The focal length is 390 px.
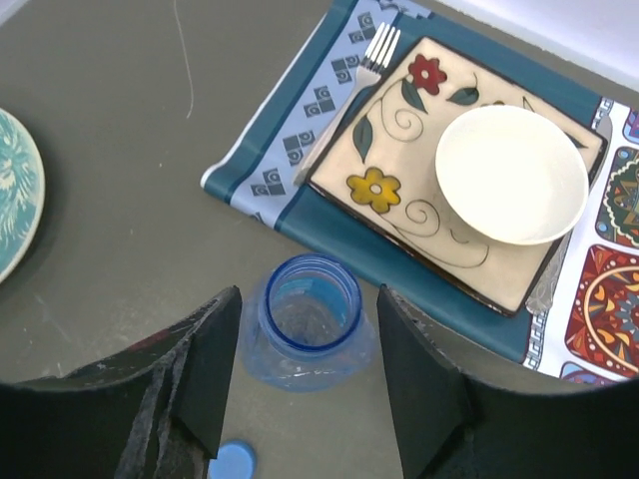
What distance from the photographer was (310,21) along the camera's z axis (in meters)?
0.426

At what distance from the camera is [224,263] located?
1.110 ft

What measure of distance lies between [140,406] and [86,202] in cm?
34.5

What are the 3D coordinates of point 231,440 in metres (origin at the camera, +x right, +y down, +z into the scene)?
(-0.067, 0.151, 0.296)

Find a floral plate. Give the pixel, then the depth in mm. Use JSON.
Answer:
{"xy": [399, 170], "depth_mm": 359}

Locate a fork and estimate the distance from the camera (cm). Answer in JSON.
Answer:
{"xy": [367, 75], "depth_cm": 39.7}

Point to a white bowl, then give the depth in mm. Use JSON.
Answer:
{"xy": [511, 175], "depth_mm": 300}

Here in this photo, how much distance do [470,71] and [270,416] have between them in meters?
0.374

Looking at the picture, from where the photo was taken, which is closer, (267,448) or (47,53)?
(267,448)

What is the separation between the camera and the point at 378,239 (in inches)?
13.43

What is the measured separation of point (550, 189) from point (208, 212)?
28.4cm

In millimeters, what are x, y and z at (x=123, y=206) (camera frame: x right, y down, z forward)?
(-177, -33, 351)

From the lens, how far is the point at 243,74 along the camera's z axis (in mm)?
401

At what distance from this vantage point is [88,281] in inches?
12.94

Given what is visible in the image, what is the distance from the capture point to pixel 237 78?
0.399 metres

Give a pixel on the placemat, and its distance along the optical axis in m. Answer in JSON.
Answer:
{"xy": [300, 150], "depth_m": 0.372}

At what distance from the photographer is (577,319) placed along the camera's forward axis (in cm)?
33.1

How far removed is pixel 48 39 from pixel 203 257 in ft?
0.978

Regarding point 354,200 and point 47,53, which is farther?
point 47,53

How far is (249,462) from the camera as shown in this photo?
285 millimetres

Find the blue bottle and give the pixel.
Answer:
(310, 317)

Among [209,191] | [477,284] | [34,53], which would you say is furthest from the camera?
[34,53]
